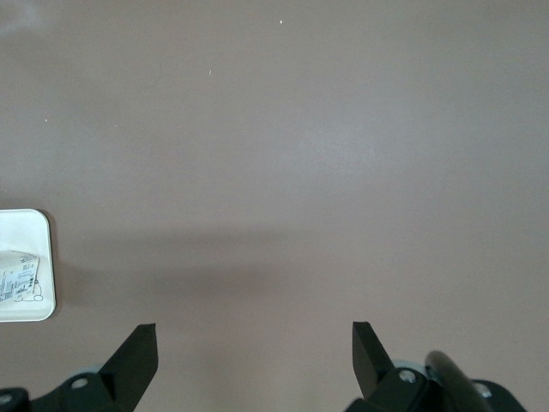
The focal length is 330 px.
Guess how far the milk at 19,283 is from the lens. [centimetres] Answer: 64.3 cm
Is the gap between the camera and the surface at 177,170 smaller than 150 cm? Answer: yep
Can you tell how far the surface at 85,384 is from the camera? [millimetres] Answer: 102 mm
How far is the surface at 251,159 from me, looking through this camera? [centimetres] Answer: 61.3 cm
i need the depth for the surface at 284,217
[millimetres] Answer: 621 mm
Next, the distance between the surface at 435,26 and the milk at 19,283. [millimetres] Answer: 915 mm
